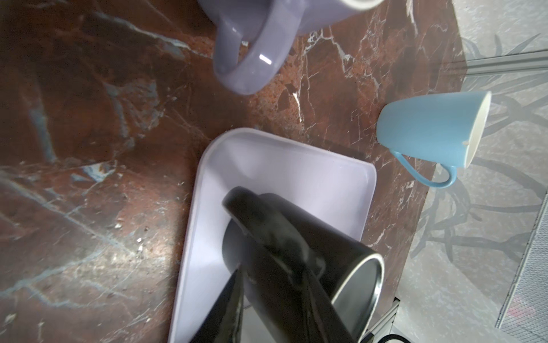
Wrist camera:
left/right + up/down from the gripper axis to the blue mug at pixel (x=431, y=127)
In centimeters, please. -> To line the gripper up with the blue mug at pixel (x=431, y=127) in its own frame, it should move 18.8 cm right and 2.7 cm up.
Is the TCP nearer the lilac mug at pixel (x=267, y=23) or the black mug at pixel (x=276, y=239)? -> Pretty sure it's the black mug.
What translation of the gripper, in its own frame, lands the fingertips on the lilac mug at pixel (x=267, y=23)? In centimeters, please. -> Go 0.2 cm left, 10.1 cm up and 2.2 cm forward.
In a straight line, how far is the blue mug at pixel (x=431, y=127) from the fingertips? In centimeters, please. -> approx 25.0 cm
